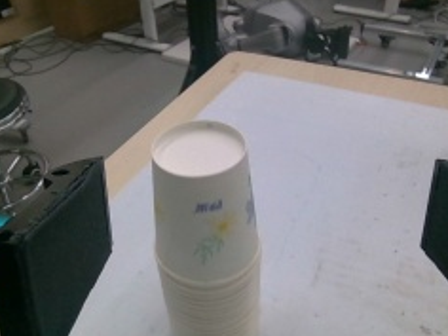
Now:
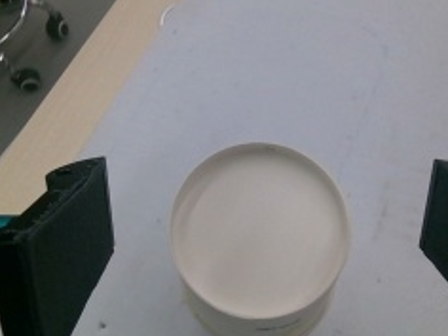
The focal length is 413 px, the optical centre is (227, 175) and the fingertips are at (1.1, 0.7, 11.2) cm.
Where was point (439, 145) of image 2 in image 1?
[360, 224]
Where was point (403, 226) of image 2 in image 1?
[334, 277]
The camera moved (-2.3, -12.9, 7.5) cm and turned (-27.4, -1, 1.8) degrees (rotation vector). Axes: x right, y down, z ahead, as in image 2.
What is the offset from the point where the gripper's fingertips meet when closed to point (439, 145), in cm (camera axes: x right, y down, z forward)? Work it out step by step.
Match in image 1: (360, 224)
Lens distortion: small
Corrected for the turn = (360, 224) rotated by (27.4, 1, -1.8) degrees = (375, 14)
Disparity in y = 14 - 145 = -131 px
Pixels from centre = 14 - 175 = -161 px
Depth = (focal length × move down - pixels from centre × move ahead) / disparity = (413 × (-12.9) - (-161) × 7.5) / (-131) = (-5327.7 - (-1207.5)) / (-131) = -4120.2 / (-131) = 31.5 cm
Right of the camera = (x - centre x) × depth / focal length = (439 - 227) × 31.5 / 413 = 16.2 cm
Down from the camera = (y - centre y) × depth / focal length = (145 - 175) × 31.5 / 413 = -2.3 cm
From the fingertips = (right, down, depth) - fingertips = (16.2, -2.3, 31.5) - (1.1, 0.7, 11.2) = (15.1, -3.0, 20.3) cm
Between the fingers? no
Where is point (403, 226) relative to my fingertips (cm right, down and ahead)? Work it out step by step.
Match in image 1: (334, 277)
Lens distortion: small
Corrected for the turn = (334, 277) rotated by (27.4, 1, -1.8) degrees = (342, 72)
Disparity in y = 72 - 226 = -154 px
Pixels from centre = 72 - 175 = -103 px
Depth = (focal length × move down - pixels from centre × move ahead) / disparity = (413 × (-12.9) - (-103) × 7.5) / (-154) = (-5327.7 - (-772.5)) / (-154) = -4555.2 / (-154) = 29.6 cm
Right of the camera = (x - centre x) × depth / focal length = (403 - 227) × 29.6 / 413 = 12.6 cm
Down from the camera = (y - centre y) × depth / focal length = (226 - 175) × 29.6 / 413 = 3.7 cm
From the fingertips = (right, down, depth) - fingertips = (12.6, 3.7, 29.6) - (1.1, 0.7, 11.2) = (11.5, 3.0, 18.4) cm
Between the fingers? no
